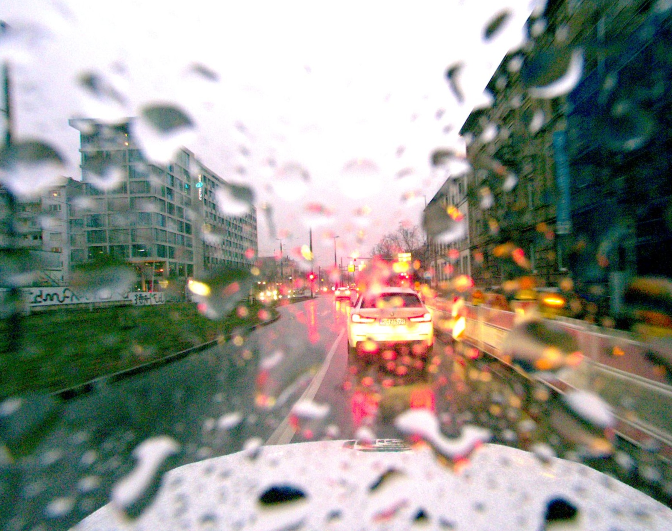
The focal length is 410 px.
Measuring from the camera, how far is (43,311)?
50.0 metres

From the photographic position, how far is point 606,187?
1052 centimetres

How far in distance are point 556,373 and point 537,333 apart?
28.3 inches

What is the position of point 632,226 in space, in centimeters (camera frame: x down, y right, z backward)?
(-101, 787, -1037)

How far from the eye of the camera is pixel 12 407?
5590 mm

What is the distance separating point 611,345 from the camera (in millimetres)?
3712

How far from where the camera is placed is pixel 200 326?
16.9 m

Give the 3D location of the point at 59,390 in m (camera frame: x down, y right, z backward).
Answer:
(1.83, -4.03, -6.42)

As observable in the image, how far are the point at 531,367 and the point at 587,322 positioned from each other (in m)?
1.74

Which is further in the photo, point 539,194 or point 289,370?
point 539,194

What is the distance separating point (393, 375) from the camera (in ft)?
25.0

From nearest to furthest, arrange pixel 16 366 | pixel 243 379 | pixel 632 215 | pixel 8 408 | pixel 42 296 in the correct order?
pixel 8 408, pixel 243 379, pixel 632 215, pixel 16 366, pixel 42 296

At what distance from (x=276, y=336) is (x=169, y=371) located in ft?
16.3

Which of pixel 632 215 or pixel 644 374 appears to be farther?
pixel 632 215

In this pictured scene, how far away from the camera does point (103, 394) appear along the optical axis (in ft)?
21.9

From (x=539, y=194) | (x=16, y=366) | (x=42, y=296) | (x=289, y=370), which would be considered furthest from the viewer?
(x=42, y=296)

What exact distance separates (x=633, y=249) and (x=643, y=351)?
29.2 ft

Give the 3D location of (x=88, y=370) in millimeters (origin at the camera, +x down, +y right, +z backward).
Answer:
(1921, -4512, -8009)

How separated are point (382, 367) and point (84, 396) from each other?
4.73 metres

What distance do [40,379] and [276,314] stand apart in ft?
47.0

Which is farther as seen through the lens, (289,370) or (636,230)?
(636,230)

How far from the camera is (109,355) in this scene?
1018cm

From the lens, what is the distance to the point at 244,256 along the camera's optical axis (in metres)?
38.3
